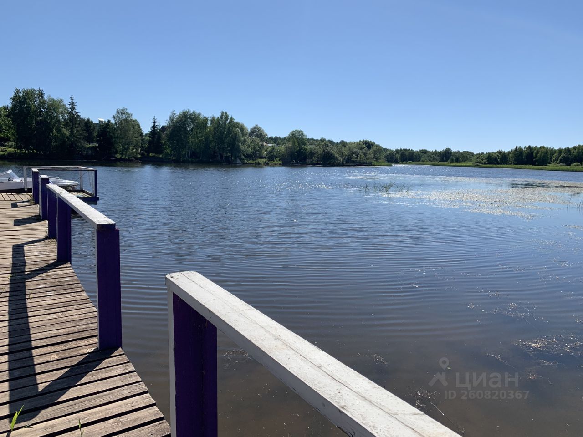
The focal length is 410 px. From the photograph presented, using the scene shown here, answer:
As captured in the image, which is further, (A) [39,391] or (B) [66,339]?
(B) [66,339]

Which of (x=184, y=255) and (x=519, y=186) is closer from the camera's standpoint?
(x=184, y=255)

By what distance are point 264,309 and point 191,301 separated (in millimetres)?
5020

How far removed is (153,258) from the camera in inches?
375

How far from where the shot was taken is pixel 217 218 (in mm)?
16422

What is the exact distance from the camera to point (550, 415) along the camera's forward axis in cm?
416

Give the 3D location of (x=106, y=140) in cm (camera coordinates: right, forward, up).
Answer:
(-3500, 7744, 1476)

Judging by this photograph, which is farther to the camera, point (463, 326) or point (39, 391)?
point (463, 326)

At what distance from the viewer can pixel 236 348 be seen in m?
5.21

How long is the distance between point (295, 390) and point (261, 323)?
0.40 m

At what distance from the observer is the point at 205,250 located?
10.6m

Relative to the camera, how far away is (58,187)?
580 centimetres

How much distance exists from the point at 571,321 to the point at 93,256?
980 cm

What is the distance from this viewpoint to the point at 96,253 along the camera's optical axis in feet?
10.6

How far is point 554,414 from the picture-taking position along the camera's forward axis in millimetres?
4180

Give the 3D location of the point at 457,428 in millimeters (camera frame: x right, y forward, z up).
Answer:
(1592, 3928, -2015)

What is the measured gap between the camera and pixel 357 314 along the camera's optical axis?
647cm

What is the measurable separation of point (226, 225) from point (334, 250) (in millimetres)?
5169

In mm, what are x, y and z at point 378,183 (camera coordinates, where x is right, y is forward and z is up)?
(9206, 43469, 3745)

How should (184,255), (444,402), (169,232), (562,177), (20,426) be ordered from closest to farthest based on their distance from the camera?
(20,426) < (444,402) < (184,255) < (169,232) < (562,177)

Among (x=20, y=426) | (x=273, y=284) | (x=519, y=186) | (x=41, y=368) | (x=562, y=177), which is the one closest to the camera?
(x=20, y=426)

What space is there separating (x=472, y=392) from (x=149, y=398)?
11.8 ft

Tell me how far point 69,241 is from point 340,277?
5.00 metres
